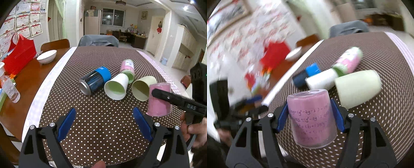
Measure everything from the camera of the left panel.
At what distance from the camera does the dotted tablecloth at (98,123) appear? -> 20.5 cm.
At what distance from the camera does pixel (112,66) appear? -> 43.3 cm.
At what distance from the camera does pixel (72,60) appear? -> 45.9 cm.
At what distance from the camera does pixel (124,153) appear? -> 14.2 cm.
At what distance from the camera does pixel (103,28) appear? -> 385.9 cm.
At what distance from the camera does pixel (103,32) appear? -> 401.5 cm.
